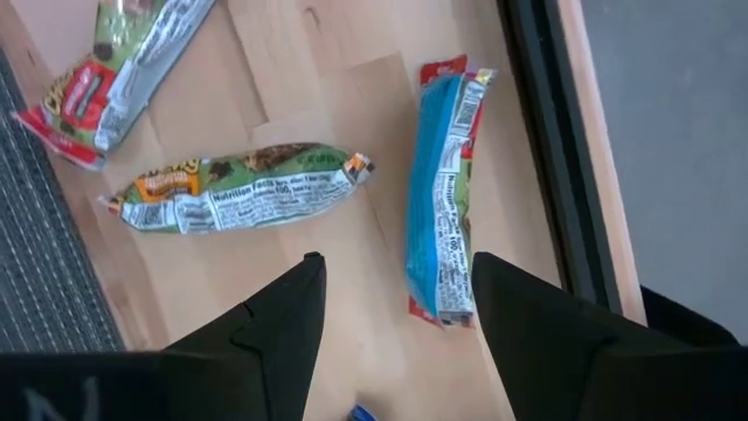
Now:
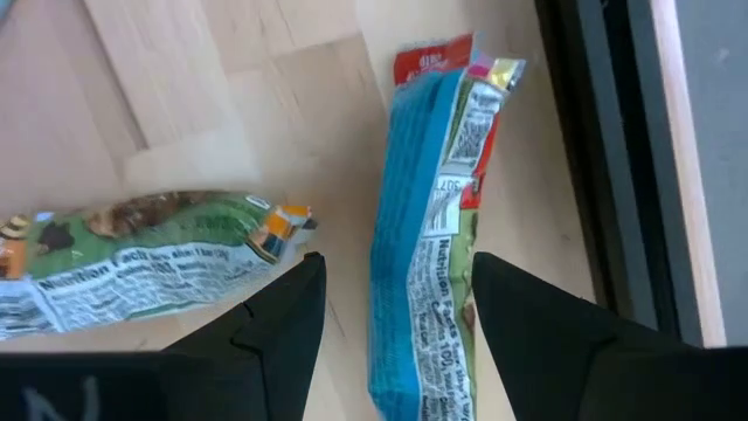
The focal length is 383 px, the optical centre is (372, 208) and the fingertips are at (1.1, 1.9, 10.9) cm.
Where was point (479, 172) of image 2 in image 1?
[472, 135]
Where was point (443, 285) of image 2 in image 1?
[451, 203]
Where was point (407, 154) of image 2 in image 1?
[431, 121]
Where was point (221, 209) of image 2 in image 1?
[325, 150]
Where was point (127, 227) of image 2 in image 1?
[264, 164]
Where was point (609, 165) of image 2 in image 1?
[547, 131]
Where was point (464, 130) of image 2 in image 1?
[463, 107]
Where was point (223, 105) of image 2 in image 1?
[316, 95]
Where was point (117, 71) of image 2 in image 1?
[253, 75]
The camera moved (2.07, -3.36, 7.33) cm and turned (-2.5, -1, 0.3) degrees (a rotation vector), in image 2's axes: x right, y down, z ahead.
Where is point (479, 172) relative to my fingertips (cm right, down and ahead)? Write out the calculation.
In image 1: (472, 135)
Lens distortion: small
Without the rotation = (472, 135) rotated by (2.5, 1, -0.3) degrees = (480, 117)
Parallax in y = 117 - 172 = -55 px
Pixels from centre = 117 - 208 = -91 px
Depth = (focal length * move down - pixels from centre * move ahead) / parallax = (383 * (-3.36) - (-91) * 7.33) / (-55) = (-1286.88 - (-667.03)) / (-55) = -619.85 / (-55) = 11.3 cm
Right of the camera = (x - centre x) * depth / focal length = (479 - 372) * 11.3 / 383 = 3.2 cm
Down from the camera = (y - centre y) * depth / focal length = (172 - 208) * 11.3 / 383 = -1.1 cm
From the fingertips = (right, down, depth) - fingertips = (3.2, -1.1, 11.3) - (1.1, 1.9, 10.9) = (2.1, -3.0, 0.4) cm
Between the fingers? no
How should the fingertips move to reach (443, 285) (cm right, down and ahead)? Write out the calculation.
In image 1: (451, 203)
Lens distortion: small
Without the rotation = (451, 203) rotated by (2.5, 1, -0.3) degrees = (458, 186)
Parallax in y = 186 - 285 = -99 px
Pixels from centre = 186 - 208 = -22 px
Depth = (focal length * move down - pixels from centre * move ahead) / parallax = (383 * (-3.36) - (-22) * 7.33) / (-99) = (-1286.88 - (-161.26)) / (-99) = -1125.62 / (-99) = 11.4 cm
Right of the camera = (x - centre x) * depth / focal length = (443 - 372) * 11.4 / 383 = 2.1 cm
Down from the camera = (y - centre y) * depth / focal length = (285 - 208) * 11.4 / 383 = 2.3 cm
From the fingertips = (right, down, depth) - fingertips = (2.1, 2.3, 11.4) - (1.1, 1.9, 10.9) = (1.0, 0.4, 0.5) cm
Between the fingers? yes
